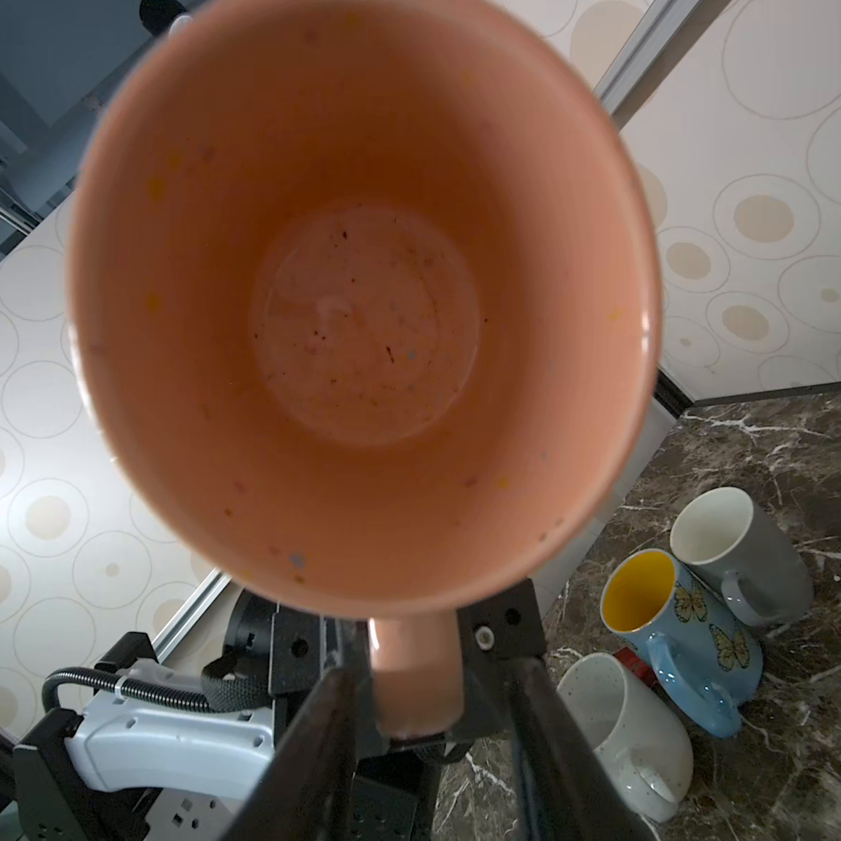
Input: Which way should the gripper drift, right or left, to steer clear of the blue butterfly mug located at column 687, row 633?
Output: Left
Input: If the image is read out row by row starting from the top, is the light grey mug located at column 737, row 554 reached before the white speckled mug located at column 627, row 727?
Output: Yes
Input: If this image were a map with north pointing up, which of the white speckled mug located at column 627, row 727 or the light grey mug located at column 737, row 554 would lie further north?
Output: The light grey mug
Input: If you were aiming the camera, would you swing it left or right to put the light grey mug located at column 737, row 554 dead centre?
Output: Right
